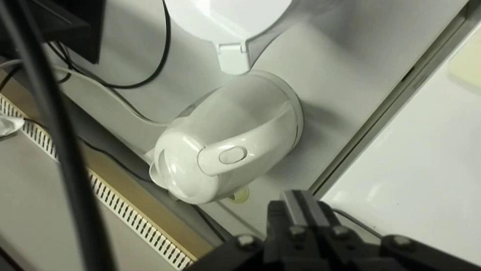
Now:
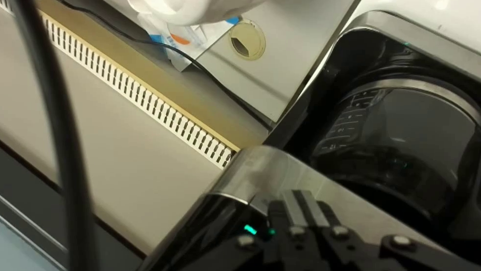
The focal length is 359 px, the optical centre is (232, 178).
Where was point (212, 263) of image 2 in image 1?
on the gripper
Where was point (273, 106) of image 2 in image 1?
hidden
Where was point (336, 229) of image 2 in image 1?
on the gripper
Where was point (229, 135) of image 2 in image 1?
hidden
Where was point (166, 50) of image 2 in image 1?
hidden
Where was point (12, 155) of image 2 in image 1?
out of view
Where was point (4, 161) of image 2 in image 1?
out of view
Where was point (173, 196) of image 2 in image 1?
out of view
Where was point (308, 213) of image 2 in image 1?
on the gripper
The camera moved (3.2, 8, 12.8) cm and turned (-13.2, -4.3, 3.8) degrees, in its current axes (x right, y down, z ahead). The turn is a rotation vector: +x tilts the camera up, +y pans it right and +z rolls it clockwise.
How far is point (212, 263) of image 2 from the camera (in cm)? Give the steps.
Match in image 1: it moves with the camera, so can't triangulate
Estimated depth ≈ 10.9 cm
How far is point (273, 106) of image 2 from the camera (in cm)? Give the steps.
Match in image 1: hidden, so can't triangulate
Estimated depth ≈ 64.6 cm
